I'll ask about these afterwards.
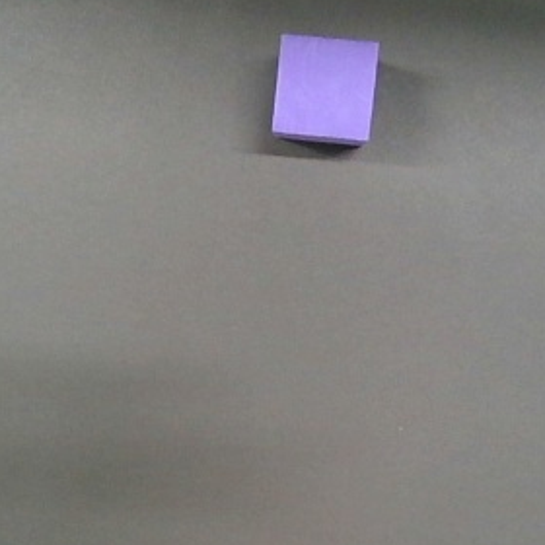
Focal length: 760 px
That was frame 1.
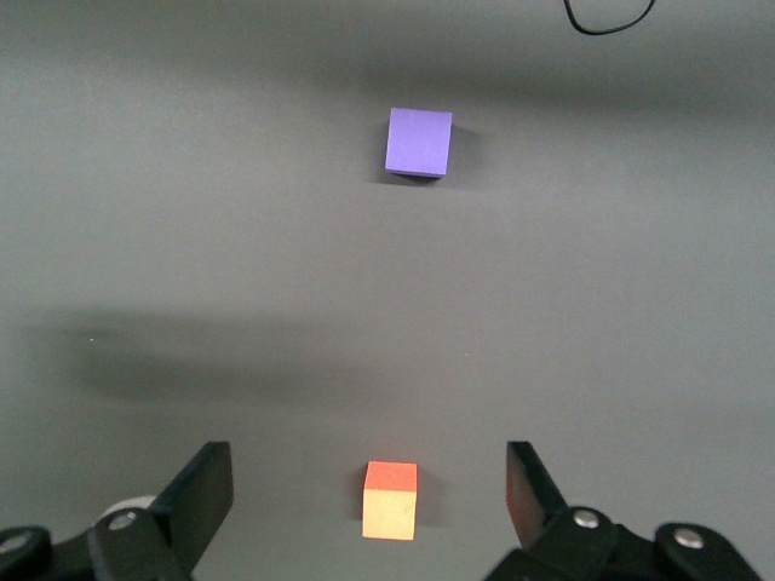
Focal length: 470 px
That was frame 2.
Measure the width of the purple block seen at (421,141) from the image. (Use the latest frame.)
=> I'd say 61 millimeters.
